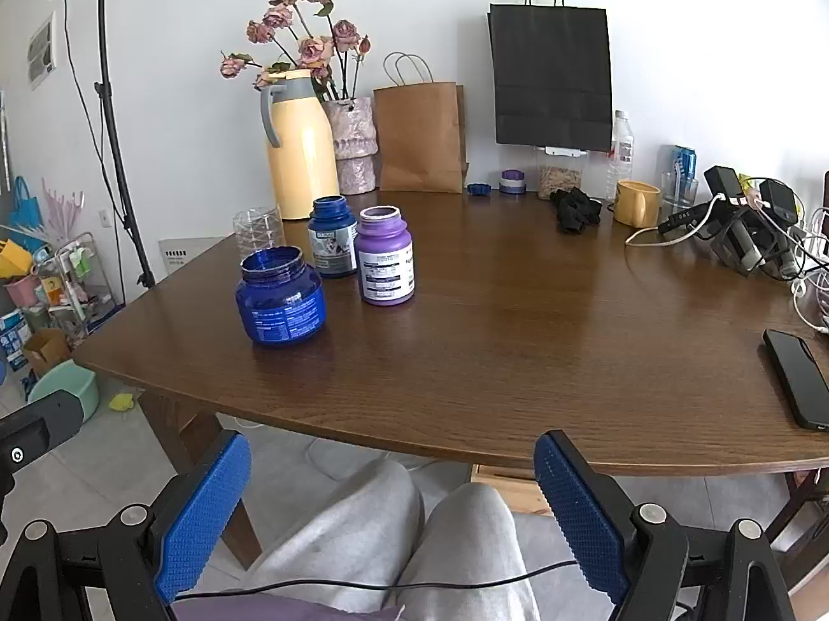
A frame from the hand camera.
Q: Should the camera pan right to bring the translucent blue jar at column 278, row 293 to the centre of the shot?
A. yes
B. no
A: B. no
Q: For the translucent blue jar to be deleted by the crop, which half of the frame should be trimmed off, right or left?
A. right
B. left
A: B. left
